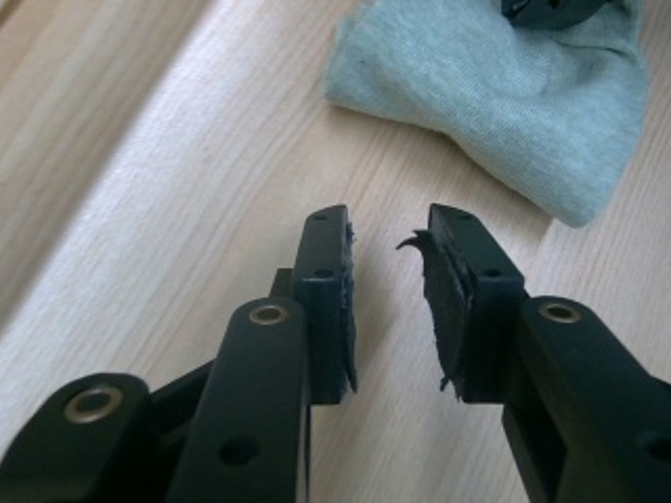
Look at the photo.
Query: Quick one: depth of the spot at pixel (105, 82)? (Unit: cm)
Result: About 12.6cm
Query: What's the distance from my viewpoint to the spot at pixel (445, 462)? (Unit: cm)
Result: About 12.0cm
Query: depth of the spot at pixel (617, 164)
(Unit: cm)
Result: About 11.4cm
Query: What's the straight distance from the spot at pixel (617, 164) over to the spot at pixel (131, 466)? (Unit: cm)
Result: About 12.4cm
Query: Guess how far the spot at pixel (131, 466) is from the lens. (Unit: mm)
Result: About 56mm
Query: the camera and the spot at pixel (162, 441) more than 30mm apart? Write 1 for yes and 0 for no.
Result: 1
